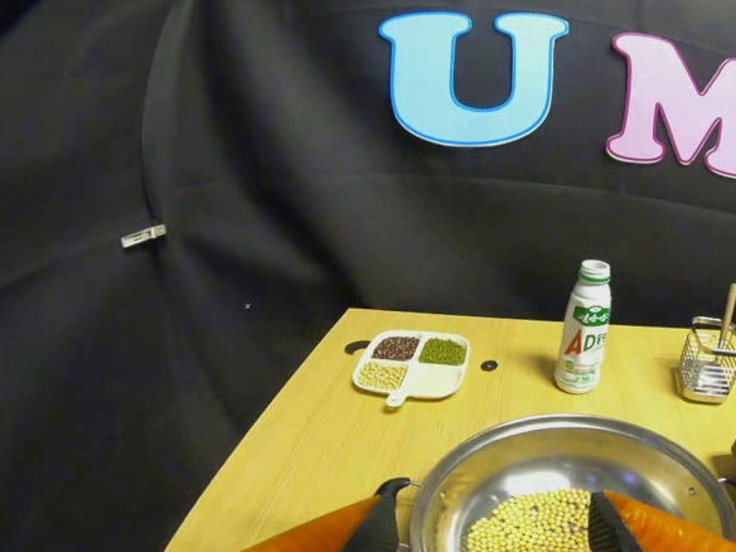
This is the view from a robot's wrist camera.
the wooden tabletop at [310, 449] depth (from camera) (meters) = 0.44
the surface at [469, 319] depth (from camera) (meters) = 0.72
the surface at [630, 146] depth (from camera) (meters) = 0.59
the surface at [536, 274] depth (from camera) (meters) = 0.73
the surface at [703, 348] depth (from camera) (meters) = 0.39
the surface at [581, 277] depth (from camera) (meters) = 0.44
